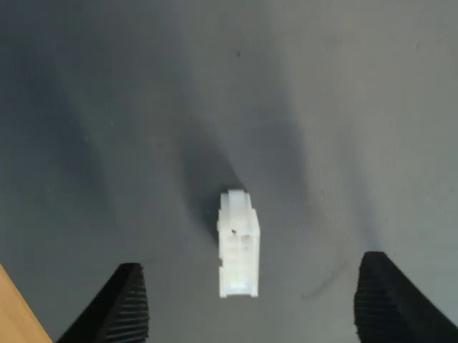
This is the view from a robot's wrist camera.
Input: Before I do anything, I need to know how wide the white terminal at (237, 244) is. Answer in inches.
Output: 0.5
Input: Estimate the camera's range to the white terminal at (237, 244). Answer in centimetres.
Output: 12.8
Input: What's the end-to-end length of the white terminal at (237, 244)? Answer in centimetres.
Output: 3.3
